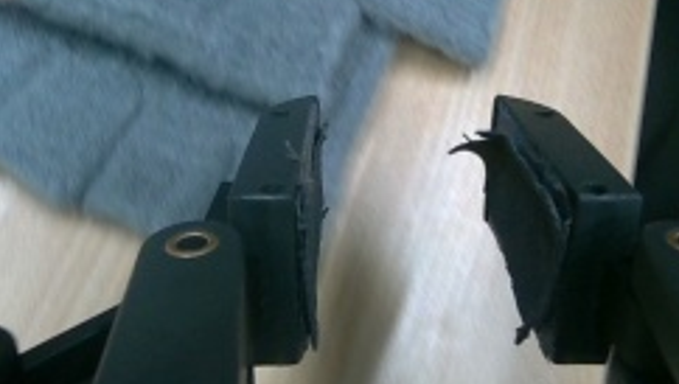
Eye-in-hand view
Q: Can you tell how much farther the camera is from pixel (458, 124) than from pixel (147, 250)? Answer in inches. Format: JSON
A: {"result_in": 3}
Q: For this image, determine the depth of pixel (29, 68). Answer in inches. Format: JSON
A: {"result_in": 5}
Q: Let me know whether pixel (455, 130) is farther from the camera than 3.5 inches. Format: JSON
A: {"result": true}
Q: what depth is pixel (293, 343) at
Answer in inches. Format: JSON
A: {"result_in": 3}
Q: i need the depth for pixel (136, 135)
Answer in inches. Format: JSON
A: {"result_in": 5}
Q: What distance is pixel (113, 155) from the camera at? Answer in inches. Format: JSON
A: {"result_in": 5}
